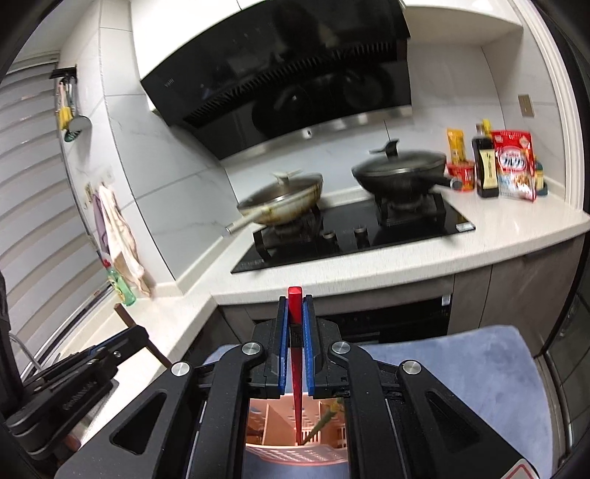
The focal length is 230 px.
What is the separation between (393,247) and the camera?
566 millimetres

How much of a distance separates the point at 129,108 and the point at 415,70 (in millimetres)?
1144

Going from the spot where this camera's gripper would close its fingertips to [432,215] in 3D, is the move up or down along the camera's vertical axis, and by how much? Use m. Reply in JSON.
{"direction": "up", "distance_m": 0.136}

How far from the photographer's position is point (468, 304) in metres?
0.495

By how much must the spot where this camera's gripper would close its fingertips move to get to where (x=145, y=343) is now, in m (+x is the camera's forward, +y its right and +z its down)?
(0.013, -0.122, 0.040)

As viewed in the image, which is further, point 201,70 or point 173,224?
point 173,224

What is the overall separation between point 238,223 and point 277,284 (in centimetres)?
18.9

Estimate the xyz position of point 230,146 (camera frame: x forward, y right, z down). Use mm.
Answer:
(920, -297, -452)

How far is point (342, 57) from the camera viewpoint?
0.551 metres

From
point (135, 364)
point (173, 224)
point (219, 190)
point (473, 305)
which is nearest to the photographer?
point (135, 364)

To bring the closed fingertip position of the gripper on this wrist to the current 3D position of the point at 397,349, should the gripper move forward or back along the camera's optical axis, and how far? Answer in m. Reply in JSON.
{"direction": "forward", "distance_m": 0.238}

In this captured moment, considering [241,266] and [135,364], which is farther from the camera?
[241,266]

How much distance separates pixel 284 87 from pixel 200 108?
32.1 cm

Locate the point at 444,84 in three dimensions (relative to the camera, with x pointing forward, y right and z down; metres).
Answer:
(0.651, 0.654, -0.724)

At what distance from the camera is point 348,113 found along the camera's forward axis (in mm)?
774

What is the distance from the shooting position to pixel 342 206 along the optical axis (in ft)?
3.176

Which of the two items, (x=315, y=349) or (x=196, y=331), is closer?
(x=315, y=349)

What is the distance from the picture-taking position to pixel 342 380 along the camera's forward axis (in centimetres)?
6.5

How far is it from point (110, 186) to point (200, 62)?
50.9 centimetres

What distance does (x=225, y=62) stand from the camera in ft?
1.688

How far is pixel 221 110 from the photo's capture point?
74.4cm

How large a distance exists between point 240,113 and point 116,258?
71.6cm

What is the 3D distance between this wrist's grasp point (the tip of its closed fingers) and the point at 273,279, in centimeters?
50.4

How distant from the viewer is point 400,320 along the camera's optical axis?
56.9 cm

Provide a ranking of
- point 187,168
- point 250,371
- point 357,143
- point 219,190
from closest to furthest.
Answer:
point 250,371 < point 187,168 < point 357,143 < point 219,190

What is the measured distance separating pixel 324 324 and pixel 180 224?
0.800 m

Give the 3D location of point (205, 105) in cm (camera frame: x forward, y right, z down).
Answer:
(67.5, -33.8, -52.5)
